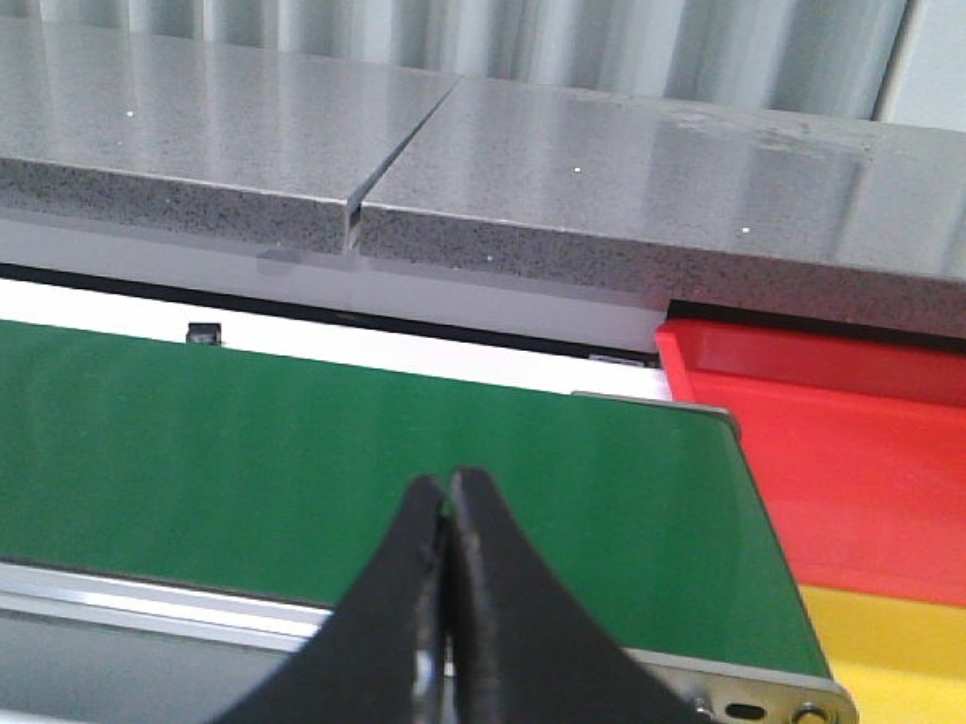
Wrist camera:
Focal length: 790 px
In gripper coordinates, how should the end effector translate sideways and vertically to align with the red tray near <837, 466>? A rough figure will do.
The sideways and vertical offset from the gripper's axis to the red tray near <837, 466> is 22 cm right and 17 cm down.
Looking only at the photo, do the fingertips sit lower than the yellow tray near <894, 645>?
No.
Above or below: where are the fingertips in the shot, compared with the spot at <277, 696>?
In the shot, the fingertips are above the spot at <277, 696>.
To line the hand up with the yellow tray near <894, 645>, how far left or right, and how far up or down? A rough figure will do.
The move is 18 cm right and 17 cm down.
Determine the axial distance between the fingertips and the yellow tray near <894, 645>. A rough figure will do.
16 cm in the pointing direction.
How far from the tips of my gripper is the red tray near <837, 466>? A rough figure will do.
42 cm in a straight line.
